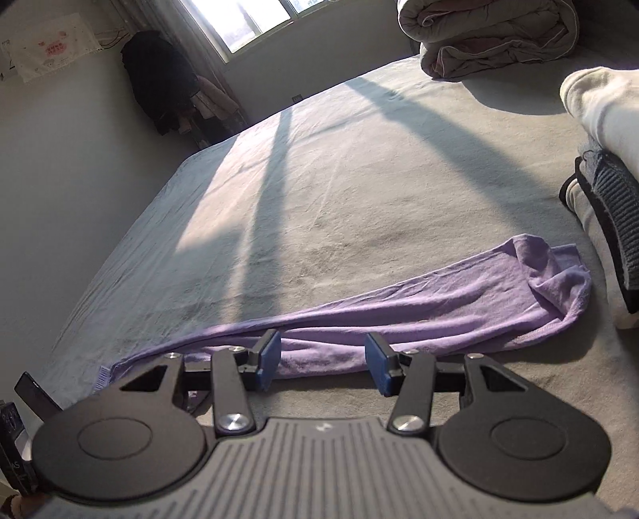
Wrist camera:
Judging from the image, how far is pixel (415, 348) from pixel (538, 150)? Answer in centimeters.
Just about 29.5 centimeters.
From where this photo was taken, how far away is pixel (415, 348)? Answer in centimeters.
Roughly 21.3 centimeters.
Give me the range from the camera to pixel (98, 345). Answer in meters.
Roughly 0.549 meters from the viewpoint.
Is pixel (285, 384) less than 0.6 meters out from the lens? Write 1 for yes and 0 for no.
1
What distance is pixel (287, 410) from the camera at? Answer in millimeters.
Close to 234 millimeters.
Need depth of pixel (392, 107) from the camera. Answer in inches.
Approximately 23.9 inches.
